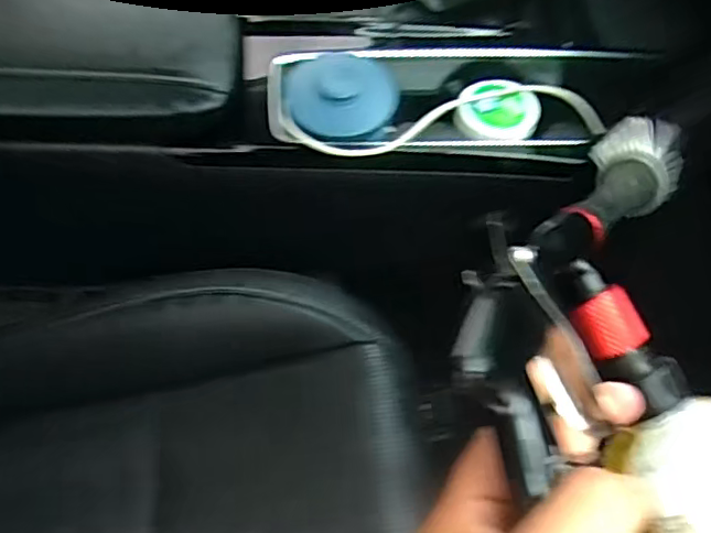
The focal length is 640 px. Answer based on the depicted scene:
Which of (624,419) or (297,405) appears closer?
(624,419)

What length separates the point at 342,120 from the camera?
17.50 inches

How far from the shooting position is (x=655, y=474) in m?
0.269

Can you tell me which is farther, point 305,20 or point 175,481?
point 305,20

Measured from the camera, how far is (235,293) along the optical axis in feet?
1.518

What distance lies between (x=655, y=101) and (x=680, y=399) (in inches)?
13.28

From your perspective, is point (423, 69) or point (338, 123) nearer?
point (338, 123)

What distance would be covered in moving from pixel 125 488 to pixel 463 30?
43.7 centimetres

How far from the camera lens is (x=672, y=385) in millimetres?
281

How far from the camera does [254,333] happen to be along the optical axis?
461 mm

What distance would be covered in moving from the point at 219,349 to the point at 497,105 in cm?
26.9

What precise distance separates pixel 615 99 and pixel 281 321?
1.138ft

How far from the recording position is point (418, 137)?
0.450 meters

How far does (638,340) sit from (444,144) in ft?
0.698

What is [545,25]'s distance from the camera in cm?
53.7

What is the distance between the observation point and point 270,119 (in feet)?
1.475

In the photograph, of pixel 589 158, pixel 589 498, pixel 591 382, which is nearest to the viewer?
pixel 589 498

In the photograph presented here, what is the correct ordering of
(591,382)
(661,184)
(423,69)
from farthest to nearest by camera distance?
1. (423,69)
2. (661,184)
3. (591,382)

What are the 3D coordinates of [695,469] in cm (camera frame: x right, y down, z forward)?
(14.3, 8.6, 26.9)

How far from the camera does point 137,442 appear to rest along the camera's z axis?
475mm

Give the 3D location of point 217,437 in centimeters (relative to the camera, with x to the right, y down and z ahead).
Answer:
(-9.7, 12.0, 45.3)

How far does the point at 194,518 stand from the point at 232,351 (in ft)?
0.373

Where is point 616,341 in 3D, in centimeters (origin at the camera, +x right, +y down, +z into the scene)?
(11.8, 3.4, 28.8)
